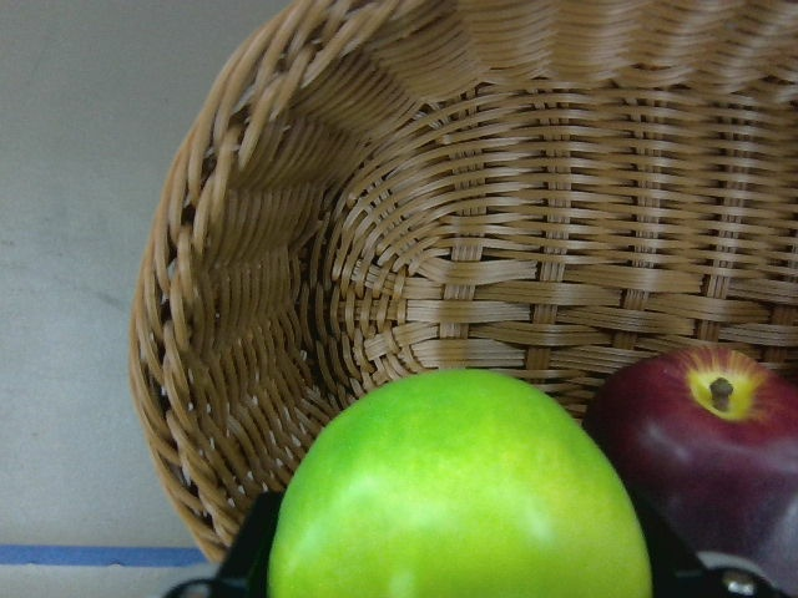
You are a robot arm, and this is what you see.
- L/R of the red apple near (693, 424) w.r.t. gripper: Right
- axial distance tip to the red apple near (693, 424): 2.3cm
